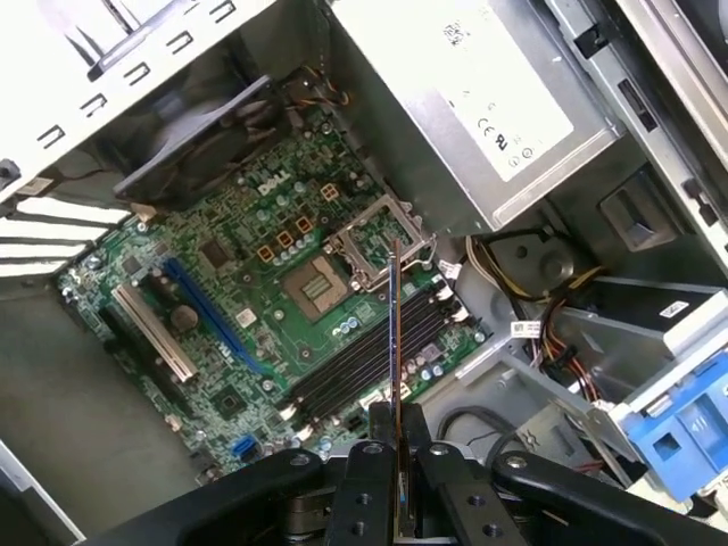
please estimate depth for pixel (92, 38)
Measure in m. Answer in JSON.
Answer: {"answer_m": 0.337}
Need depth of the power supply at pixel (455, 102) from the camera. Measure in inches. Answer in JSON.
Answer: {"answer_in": 8.2}
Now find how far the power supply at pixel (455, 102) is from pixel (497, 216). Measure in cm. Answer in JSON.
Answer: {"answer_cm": 5.7}
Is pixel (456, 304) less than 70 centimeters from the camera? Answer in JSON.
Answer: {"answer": true}
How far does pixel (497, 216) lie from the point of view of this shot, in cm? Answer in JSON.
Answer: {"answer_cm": 21.3}
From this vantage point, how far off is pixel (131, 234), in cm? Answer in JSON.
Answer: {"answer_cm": 34.1}
